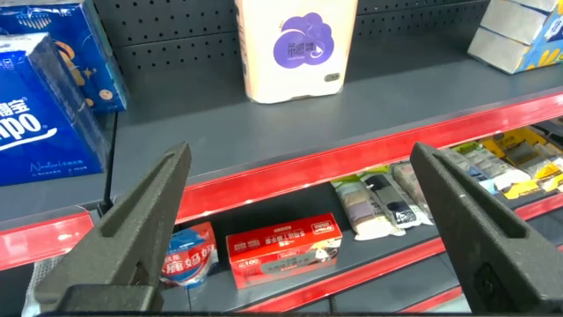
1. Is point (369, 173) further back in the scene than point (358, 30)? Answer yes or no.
Yes
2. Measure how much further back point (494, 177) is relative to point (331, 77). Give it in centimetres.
37.3 cm
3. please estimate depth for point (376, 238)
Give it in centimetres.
72.2 cm
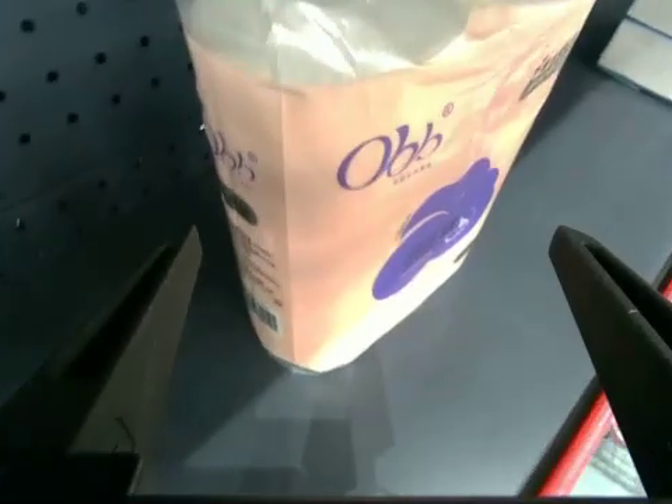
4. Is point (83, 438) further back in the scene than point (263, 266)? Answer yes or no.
No
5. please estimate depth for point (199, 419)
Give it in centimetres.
24.6 cm
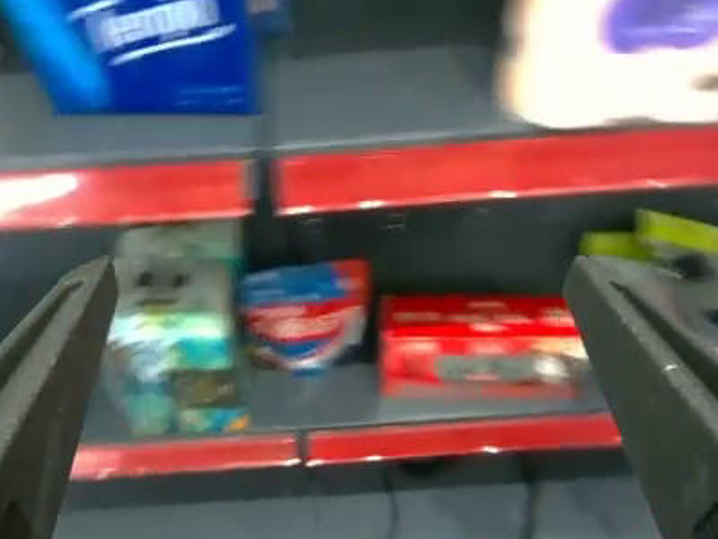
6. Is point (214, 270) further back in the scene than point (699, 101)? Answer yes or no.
Yes
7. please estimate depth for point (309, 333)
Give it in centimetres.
70.3 cm
